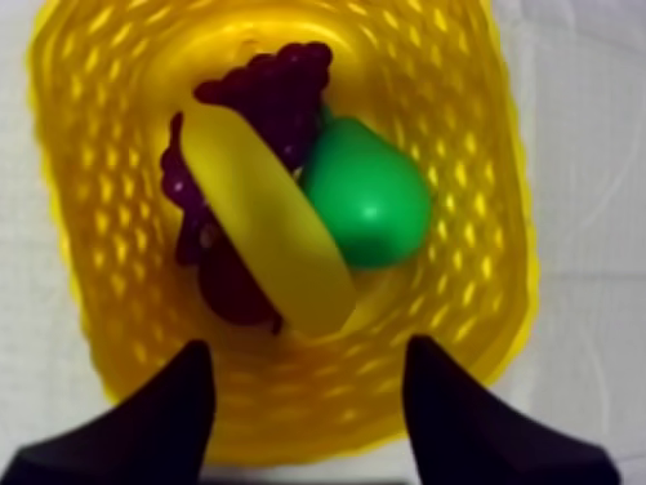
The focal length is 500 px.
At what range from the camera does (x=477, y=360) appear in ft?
0.685

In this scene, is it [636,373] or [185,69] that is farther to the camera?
[636,373]

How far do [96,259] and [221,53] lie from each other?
0.138 m

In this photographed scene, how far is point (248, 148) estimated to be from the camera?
7.44 inches

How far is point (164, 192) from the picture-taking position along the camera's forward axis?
22.6 centimetres

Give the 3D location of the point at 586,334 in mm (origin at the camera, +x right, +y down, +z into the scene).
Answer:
(189, 66, 321)

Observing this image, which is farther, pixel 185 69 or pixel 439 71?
pixel 185 69

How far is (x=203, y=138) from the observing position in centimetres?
18.8

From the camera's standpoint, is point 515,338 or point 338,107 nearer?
point 515,338

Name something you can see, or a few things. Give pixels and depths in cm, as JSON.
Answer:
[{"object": "yellow basket", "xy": [76, 194], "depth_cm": 17.4}, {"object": "green pear", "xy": [369, 194], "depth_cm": 23.2}, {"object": "yellow banana", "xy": [268, 237], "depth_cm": 19.4}]

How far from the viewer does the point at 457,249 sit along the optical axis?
9.81 inches

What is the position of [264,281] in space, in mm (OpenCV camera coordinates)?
(-23, 16, 201)

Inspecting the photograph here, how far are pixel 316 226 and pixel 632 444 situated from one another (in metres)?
0.353

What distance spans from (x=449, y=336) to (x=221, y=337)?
0.117 meters

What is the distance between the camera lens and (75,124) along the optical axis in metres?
0.178

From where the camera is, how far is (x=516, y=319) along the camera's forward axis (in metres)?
0.200

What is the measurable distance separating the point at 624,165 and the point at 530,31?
0.119m

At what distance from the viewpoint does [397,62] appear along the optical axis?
25.0cm
